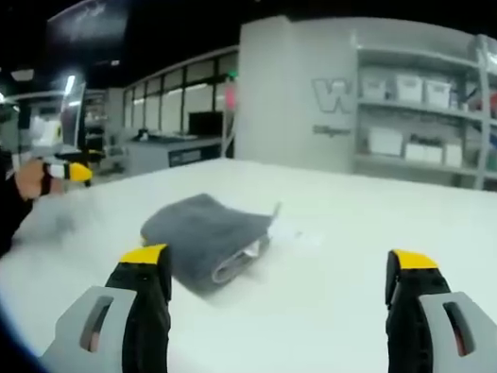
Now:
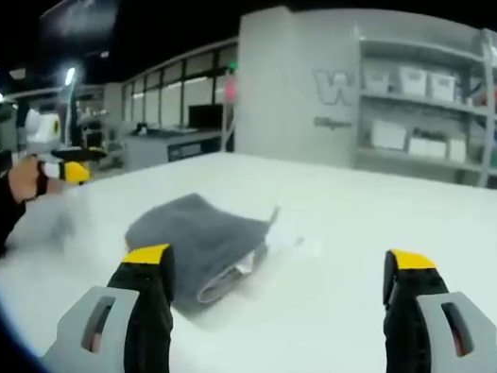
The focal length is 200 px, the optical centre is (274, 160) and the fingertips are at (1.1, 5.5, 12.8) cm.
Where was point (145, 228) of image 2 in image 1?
[161, 223]
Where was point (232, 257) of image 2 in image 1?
[241, 243]
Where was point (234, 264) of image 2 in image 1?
[243, 250]
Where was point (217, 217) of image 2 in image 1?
[225, 213]
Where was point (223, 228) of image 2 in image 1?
[231, 222]
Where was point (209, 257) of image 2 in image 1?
[222, 242]
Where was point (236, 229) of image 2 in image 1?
[242, 223]
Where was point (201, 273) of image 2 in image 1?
[216, 254]
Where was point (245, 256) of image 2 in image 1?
[251, 243]
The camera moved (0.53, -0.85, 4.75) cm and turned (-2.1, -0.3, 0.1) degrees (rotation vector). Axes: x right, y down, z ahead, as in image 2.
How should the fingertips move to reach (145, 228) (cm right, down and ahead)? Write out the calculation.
In image 1: (161, 223)
Lens distortion: too large to triangulate
Depth ≈ 23.1 cm
Right of the camera ≈ -18.5 cm
Down from the camera ≈ 9.8 cm
From the fingertips = (right, down, depth) - fingertips = (-18.5, 9.8, 23.1) - (1.1, 5.5, 12.8) = (-19.6, 4.3, 10.3) cm
Would closing now pinch that exact spot? no
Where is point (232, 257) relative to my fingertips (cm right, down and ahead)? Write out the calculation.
In image 1: (241, 243)
Lens distortion: too large to triangulate
Depth ≈ 20.1 cm
Right of the camera ≈ -4.6 cm
Down from the camera ≈ 10.8 cm
From the fingertips = (right, down, depth) - fingertips = (-4.6, 10.8, 20.1) - (1.1, 5.5, 12.8) = (-5.7, 5.3, 7.3) cm
Would closing now pinch that exact spot? no
